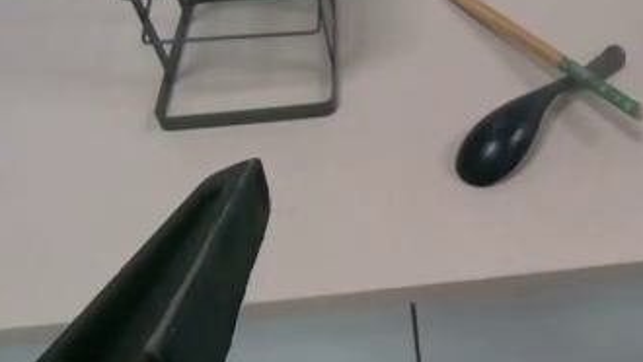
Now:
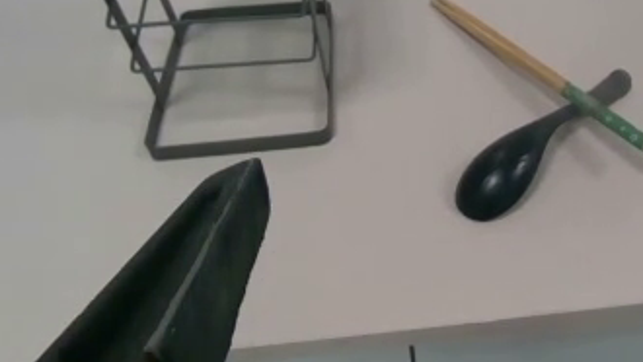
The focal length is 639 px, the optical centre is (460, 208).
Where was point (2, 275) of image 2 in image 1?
[20, 236]
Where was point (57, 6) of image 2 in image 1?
out of view
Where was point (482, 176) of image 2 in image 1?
[480, 144]
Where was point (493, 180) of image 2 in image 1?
[492, 147]
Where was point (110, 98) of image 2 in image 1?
[120, 72]
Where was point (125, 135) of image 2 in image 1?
[136, 106]
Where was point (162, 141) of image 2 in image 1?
[172, 111]
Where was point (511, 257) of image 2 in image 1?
[509, 219]
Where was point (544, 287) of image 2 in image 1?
[541, 246]
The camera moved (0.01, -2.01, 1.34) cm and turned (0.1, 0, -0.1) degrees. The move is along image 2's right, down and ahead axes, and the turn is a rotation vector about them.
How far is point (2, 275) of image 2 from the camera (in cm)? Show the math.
Same point in image 1: (20, 236)
Lens distortion: small
With the camera's turn undone = (20, 236) rotated by (-0.1, 0, 0.1) degrees = (20, 236)
Shift in y = 236 − 275 = -39 px
Pixels from centre = 236 − 208 = 28 px
Depth = (focal length × move down − pixels from centre × move ahead) ÷ shift = (639 × (-2.01) − 28 × 1.34) ÷ (-39) = (-1284.39 − 37.52) ÷ (-39) = -1321.91 ÷ (-39) = 33.9 cm
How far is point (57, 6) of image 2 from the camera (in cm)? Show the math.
Same point in image 1: out of view, so can't triangulate
Estimated depth ≈ 49.3 cm
